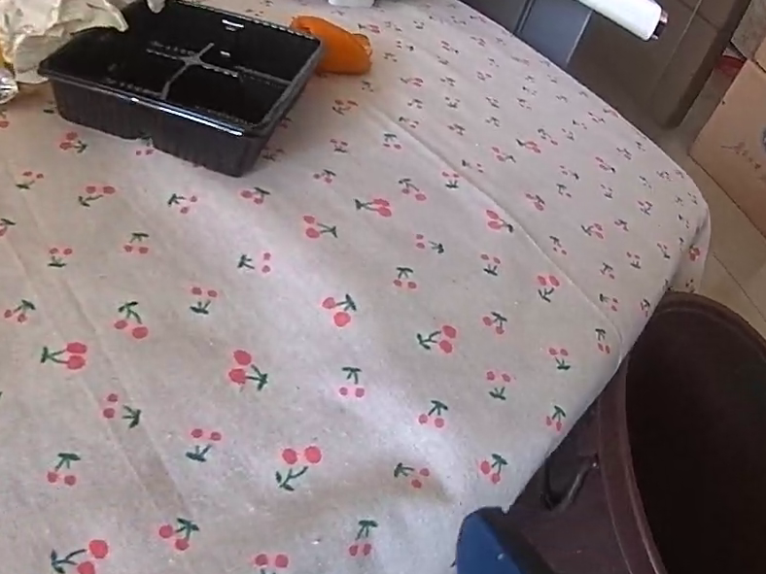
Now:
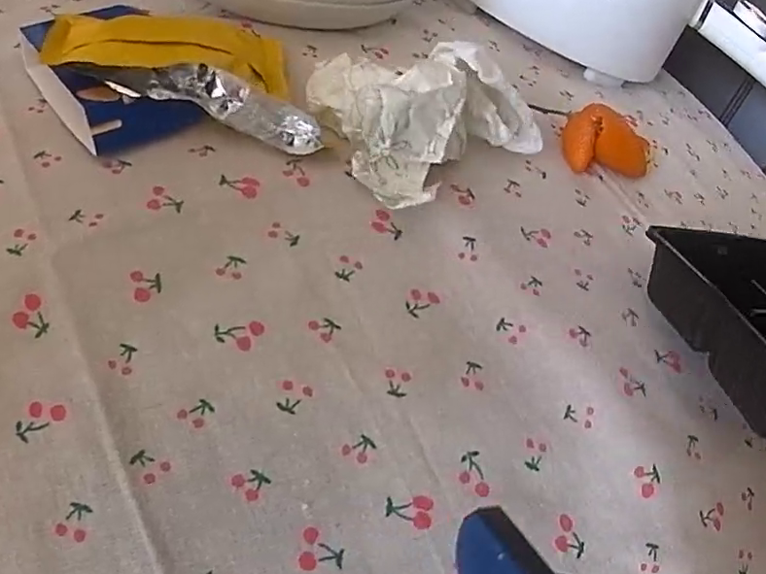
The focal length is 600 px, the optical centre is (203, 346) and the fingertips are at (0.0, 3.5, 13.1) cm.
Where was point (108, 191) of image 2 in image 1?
out of view
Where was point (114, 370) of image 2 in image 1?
out of view
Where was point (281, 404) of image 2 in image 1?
out of view
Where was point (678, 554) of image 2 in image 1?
[387, 375]
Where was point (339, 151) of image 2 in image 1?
[43, 95]
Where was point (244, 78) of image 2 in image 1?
out of view
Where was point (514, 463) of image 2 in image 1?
[177, 308]
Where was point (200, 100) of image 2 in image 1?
out of view
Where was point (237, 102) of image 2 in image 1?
out of view
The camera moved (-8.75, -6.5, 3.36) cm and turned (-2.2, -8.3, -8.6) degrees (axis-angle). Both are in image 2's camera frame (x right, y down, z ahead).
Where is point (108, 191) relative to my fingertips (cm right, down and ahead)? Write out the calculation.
In image 1: out of view, so can't triangulate
Depth by eye ≈ 24.6 cm
Right of the camera ≈ -4.0 cm
Down from the camera ≈ -6.6 cm
Offset = (right, down, depth) - fingertips = (-4.0, -6.6, 24.6) - (0.0, 3.5, 13.1) = (-4.0, -10.1, 11.5) cm
Between the fingers? no
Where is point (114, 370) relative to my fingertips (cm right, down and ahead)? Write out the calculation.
In image 1: out of view, so can't triangulate
Depth by eye ≈ 20.6 cm
Right of the camera = (x - centre x) × depth / focal length = (114 - 203) × 20.6 / 600 = -3.1 cm
Down from the camera = (y - centre y) × depth / focal length = (370 - 346) × 20.6 / 600 = 0.8 cm
Offset = (right, down, depth) - fingertips = (-3.1, 0.8, 20.6) - (0.0, 3.5, 13.1) = (-3.1, -2.7, 7.5) cm
Between the fingers? no
